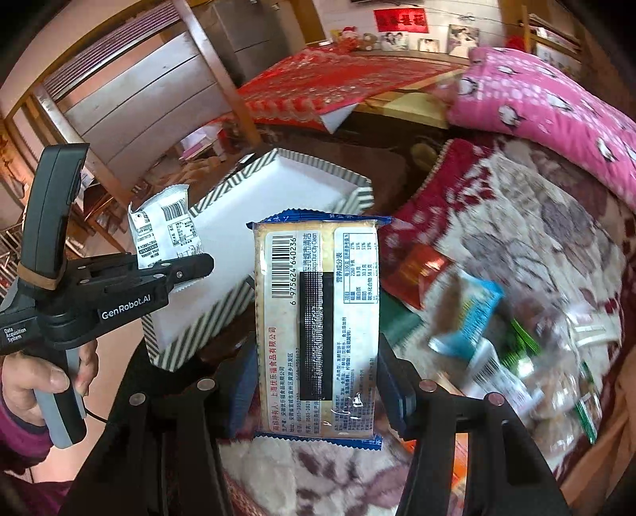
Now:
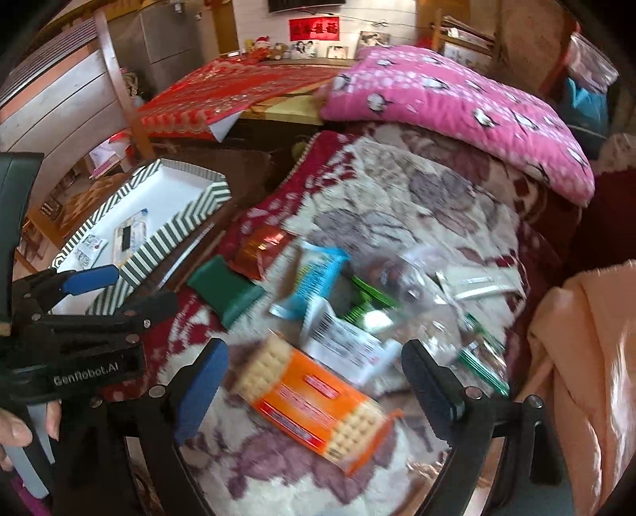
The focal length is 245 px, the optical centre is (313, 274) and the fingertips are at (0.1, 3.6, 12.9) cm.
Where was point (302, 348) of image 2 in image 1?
[462, 389]
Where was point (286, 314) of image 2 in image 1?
[445, 351]
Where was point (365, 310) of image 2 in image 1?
[520, 357]
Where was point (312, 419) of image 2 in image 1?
[458, 458]
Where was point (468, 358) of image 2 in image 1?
[580, 408]
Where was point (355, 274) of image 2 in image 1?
[513, 317]
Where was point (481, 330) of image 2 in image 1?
[592, 380]
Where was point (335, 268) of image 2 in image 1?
[493, 306]
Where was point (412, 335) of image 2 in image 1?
[551, 385]
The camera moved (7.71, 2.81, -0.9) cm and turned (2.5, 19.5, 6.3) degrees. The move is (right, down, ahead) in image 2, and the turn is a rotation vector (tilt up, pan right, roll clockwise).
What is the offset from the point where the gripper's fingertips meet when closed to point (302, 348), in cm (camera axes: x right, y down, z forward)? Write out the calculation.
Match in image 1: (462, 389)
Lens distortion: too large to triangulate
Depth ~ 18.3 cm
Right of the camera ~ -0.9 cm
Down from the camera ~ 5.8 cm
From the fingertips = (right, down, depth) - fingertips = (-0.9, 5.8, 18.3) - (0.1, 3.6, 12.9) = (-1.0, 2.2, 5.4) cm
Between the fingers? no
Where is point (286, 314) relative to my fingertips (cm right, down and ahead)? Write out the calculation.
Match in image 1: (445, 351)
Lens distortion: too large to triangulate
Depth ~ 21.4 cm
Right of the camera = (x - centre x) * depth / focal length = (286 - 313) * 21.4 / 245 = -2.4 cm
Down from the camera = (y - centre y) * depth / focal length = (314 - 274) * 21.4 / 245 = 3.5 cm
From the fingertips = (right, down, depth) - fingertips = (-2.4, 3.5, 21.4) - (0.1, 3.6, 12.9) = (-2.5, -0.1, 8.5) cm
Between the fingers? no
